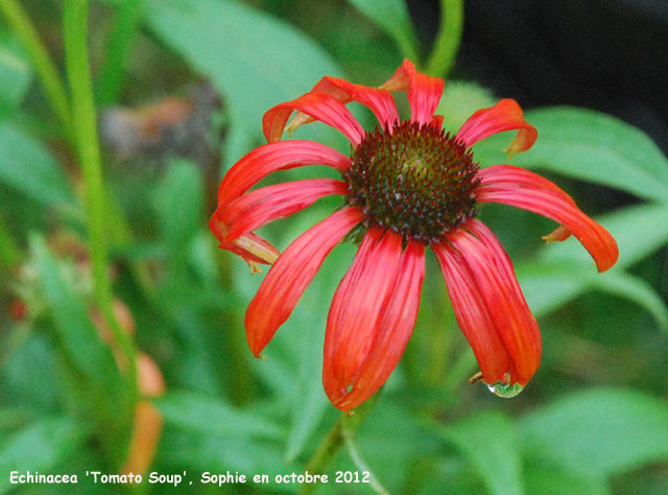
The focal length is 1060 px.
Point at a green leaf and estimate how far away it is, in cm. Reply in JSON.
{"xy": [308, 385], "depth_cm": 29.0}
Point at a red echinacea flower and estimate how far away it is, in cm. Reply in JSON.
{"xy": [395, 230], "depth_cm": 25.7}
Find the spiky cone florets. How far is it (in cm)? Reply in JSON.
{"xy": [413, 181], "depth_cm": 27.1}
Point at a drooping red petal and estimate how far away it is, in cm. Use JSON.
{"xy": [358, 310], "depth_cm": 23.3}
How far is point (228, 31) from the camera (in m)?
0.38
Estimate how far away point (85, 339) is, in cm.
36.8
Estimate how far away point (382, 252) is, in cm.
25.0
